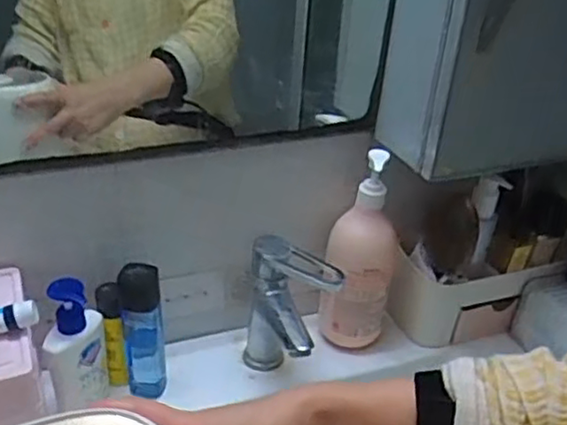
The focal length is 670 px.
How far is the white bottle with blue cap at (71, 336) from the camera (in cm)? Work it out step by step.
Edge pixels: (67, 277), (79, 409)
True span ≈ 14.1 cm
Span in the image = √((79 − 67)² + (409 − 277)²) = 133 px
Depth = focal length × true span ÷ span in the image = 670 × 14.1 ÷ 133 = 71.0 cm
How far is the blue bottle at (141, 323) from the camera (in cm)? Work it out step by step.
Edge pixels: (136, 262), (148, 398)
True span ≈ 15.1 cm
Span in the image = √((148 − 136)² + (398 − 262)²) = 137 px
Depth = focal length × true span ÷ span in the image = 670 × 15.1 ÷ 137 = 73.8 cm
